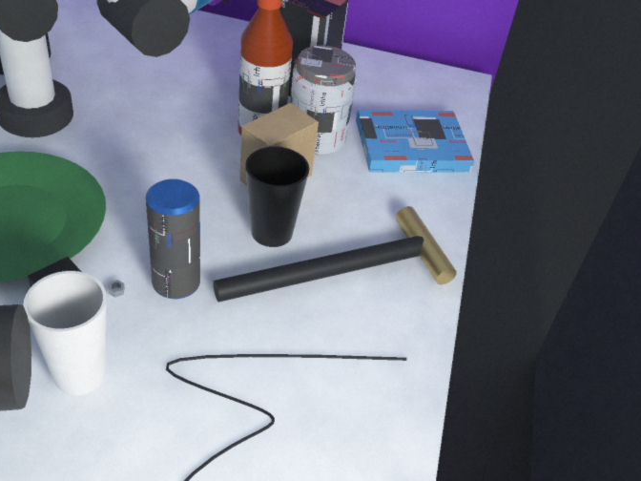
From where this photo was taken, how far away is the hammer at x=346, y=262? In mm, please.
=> 881 mm
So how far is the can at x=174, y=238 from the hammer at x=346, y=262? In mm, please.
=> 208 mm
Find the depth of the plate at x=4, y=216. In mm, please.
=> 902 mm
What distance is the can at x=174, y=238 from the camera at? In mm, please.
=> 775 mm
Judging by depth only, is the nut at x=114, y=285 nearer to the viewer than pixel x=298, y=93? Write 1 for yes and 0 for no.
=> 1
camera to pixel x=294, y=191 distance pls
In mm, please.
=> 850 mm
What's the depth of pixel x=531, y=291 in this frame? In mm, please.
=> 1825 mm
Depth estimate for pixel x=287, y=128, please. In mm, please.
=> 939 mm
